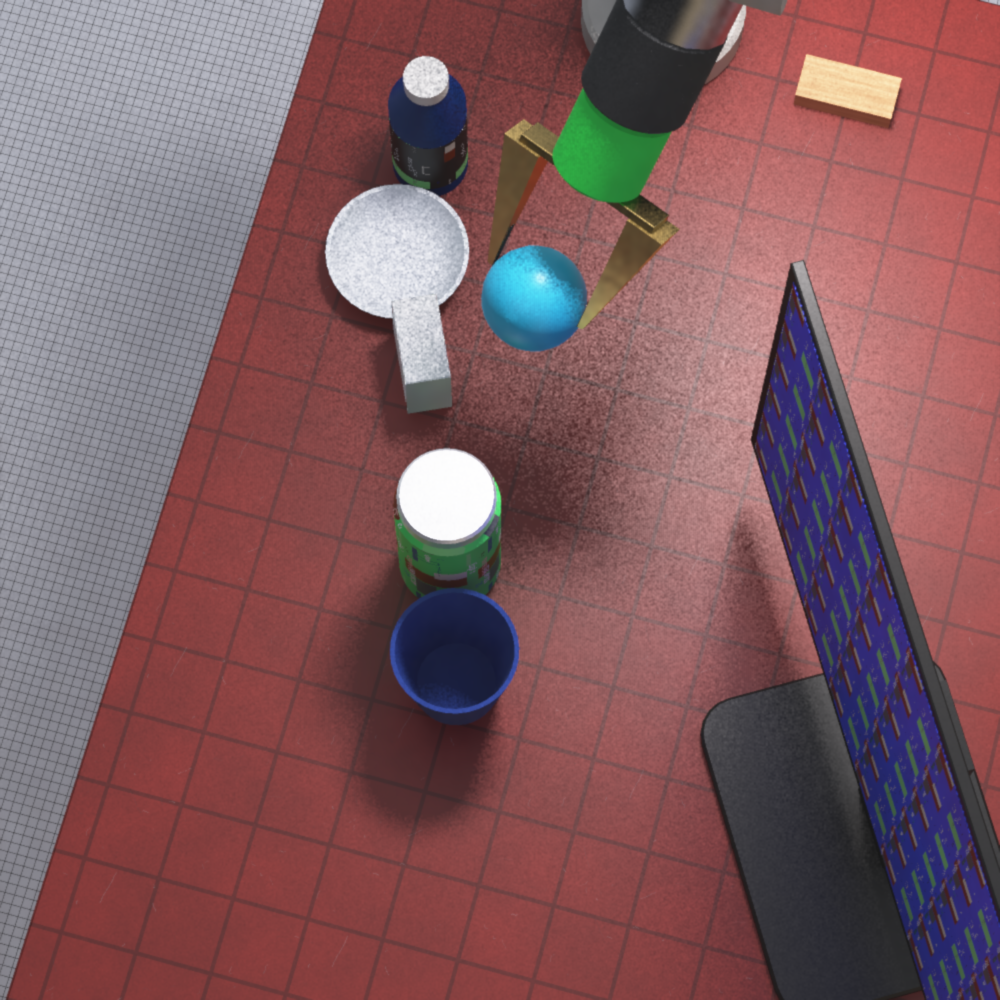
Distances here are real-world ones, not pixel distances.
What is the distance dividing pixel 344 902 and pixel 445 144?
20.25 inches

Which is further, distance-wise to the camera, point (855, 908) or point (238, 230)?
point (238, 230)

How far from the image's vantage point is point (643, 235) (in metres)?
2.004

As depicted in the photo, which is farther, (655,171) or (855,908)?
(655,171)

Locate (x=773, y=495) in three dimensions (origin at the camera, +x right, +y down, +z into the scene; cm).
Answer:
(17.8, -0.3, 215.6)

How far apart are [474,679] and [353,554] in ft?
0.397

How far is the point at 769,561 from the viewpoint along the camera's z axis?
2246mm

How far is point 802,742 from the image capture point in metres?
2.199

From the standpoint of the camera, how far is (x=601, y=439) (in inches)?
89.45

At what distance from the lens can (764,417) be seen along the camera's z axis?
211.2 cm

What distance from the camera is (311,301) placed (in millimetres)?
2302

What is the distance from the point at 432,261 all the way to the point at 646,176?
34.1cm

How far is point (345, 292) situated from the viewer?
228.1 cm

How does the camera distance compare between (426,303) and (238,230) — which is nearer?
(426,303)

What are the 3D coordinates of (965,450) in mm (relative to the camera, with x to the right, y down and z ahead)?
(319, -34, 2269)

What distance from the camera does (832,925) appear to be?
2.162m

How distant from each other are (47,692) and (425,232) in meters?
0.899
